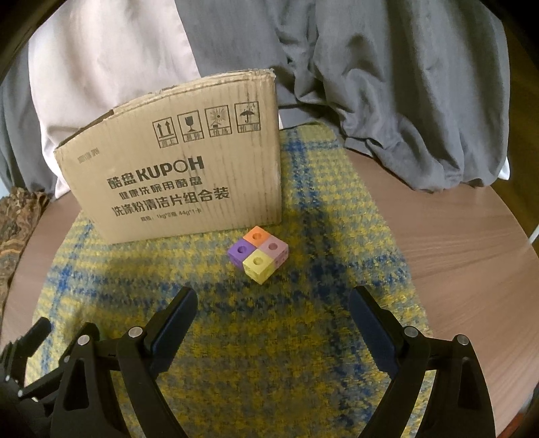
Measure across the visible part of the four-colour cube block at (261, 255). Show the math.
Physical size ≈ 4.3 cm
Edges: (243, 237), (275, 269)
Size in the image = sqrt((275 - 243)^2 + (269 - 237)^2) = 45 px
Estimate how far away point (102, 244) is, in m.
0.23
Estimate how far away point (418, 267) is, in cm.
18.3
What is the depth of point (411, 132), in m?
0.28
